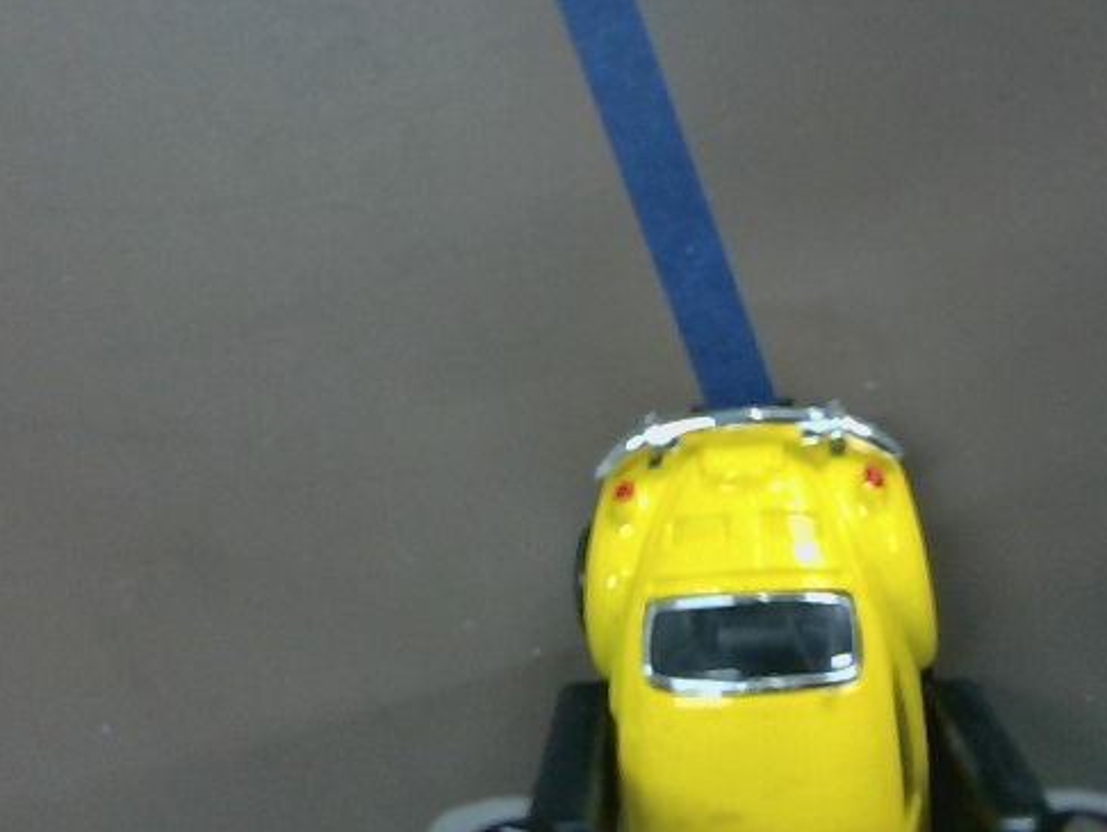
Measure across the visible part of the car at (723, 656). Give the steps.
Physical size: about 4.5 cm
Endpoints: (593, 656), (932, 656)
Apparent size = 932 - 593 = 339 px
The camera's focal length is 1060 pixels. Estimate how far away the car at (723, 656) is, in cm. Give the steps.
Distance = focal length * physical size / apparent size = 1060 * 4.5 / 339 = 14.1 cm
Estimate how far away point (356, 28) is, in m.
0.15
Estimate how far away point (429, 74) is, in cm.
14.8
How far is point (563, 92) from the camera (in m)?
0.15
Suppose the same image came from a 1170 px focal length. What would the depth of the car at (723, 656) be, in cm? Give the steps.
Distance = focal length * physical size / apparent size = 1170 * 4.5 / 339 = 15.5 cm
